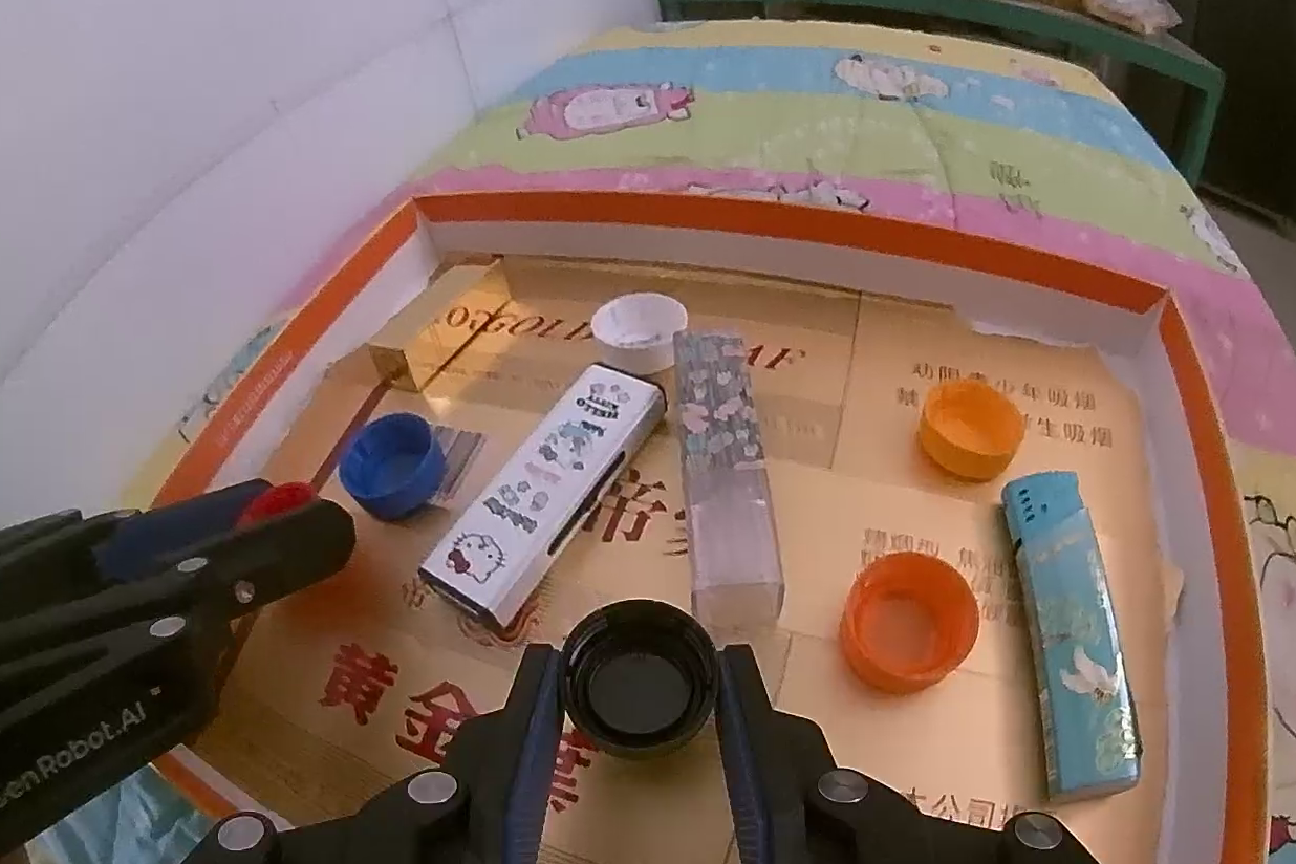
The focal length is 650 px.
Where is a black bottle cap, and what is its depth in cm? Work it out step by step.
Position in the image: (641, 669)
Endpoints: (640, 600), (640, 758)
Apparent size = 758 − 600 = 158 px
Actual size ≈ 3.0 cm
Depth = focal length × actual size / apparent size = 650 × 3.0 / 158 = 12.3 cm
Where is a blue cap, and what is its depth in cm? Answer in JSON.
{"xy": [395, 461], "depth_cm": 17.9}
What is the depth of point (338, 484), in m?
0.185
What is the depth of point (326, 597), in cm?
16.7
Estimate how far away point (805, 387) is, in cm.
18.8
